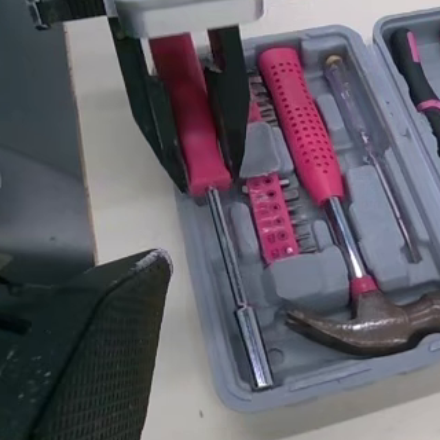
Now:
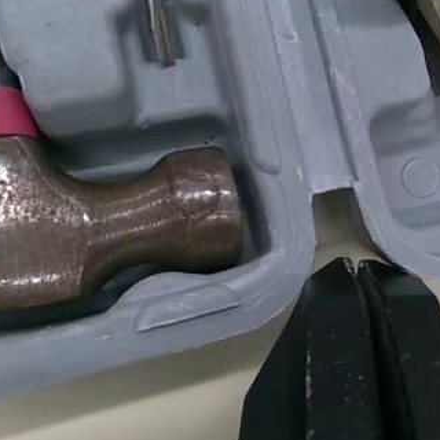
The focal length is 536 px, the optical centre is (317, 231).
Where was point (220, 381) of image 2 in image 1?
out of view
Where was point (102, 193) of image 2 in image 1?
[408, 307]
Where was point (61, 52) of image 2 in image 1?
[385, 262]
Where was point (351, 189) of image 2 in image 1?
out of view
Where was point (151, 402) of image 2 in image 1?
[426, 395]
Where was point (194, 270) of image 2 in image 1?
out of view
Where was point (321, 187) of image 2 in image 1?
out of view
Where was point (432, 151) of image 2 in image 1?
out of view
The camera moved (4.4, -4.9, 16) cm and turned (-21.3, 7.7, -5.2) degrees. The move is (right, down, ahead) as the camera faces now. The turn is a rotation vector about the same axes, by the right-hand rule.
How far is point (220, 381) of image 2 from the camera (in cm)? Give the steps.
In image 1: out of view, so can't triangulate
Depth by eye ≈ 10.2 cm
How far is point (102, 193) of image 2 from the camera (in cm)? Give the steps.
In image 1: (408, 307)
Lens distortion: small
With the camera's turn undone = (408, 307) rotated by (21.3, -7.7, 5.2) degrees = (337, 110)
Disparity in x = 337 - 102 = 235 px
Pixels from centre = 337 - 317 = 20 px
Depth = (focal length * move right - pixels from centre * move ahead) / disparity = (536 * 4.4 - 20 * 16) / 235 = (2358.4 - 320) / 235 = 2038.4 / 235 = 8.7 cm
